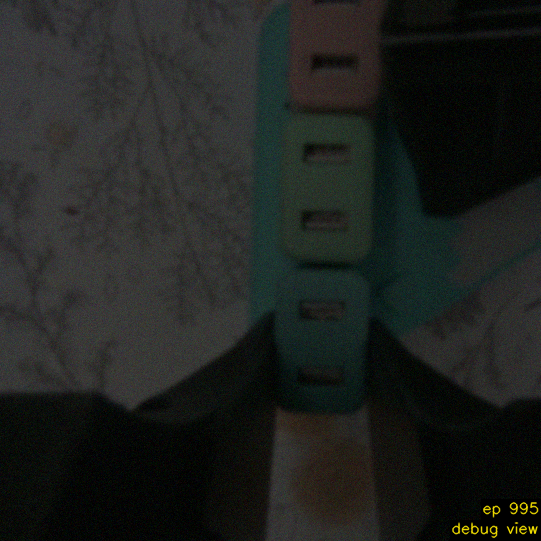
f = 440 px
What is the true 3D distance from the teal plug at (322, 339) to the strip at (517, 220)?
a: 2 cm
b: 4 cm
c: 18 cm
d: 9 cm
d
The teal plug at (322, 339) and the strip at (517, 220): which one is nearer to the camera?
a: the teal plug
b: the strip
a
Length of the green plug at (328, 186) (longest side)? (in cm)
4 cm
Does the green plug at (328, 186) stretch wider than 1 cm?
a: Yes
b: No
a
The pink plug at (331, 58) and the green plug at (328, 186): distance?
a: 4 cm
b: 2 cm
a
